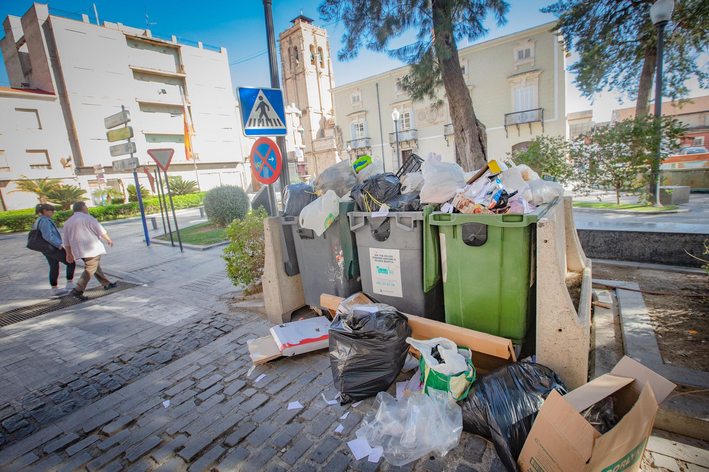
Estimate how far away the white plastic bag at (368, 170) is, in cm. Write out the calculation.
Endpoints: (356, 176), (382, 163)
Physical size ≈ 31.7 cm
Apparent size = √((382 − 356)² + (176 − 163)²) = 29 px
Focal length ≈ 340 px
Distance = focal length × physical size / apparent size = 340 × 31.7 / 29 = 371.7 cm
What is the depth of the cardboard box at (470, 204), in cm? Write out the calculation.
Endpoints: (457, 192), (492, 214)
Physical size ≈ 29.9 cm
Apparent size = √((492 − 457)² + (214 − 192)²) = 41 px
Distance = focal length × physical size / apparent size = 340 × 29.9 / 41 = 248.0 cm
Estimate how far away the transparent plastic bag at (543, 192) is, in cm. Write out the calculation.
Endpoints: (532, 195), (564, 188)
Physical size ≈ 28.0 cm
Apparent size = √((564 − 532)² + (195 − 188)²) = 33 px
Distance = focal length × physical size / apparent size = 340 × 28.0 / 33 = 288.5 cm
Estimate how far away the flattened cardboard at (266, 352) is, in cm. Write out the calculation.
Endpoints: (249, 355), (277, 345)
Physical size ≈ 26.6 cm
Apparent size = √((277 − 249)² + (355 − 345)²) = 30 px
Distance = focal length × physical size / apparent size = 340 × 26.6 / 30 = 301.5 cm
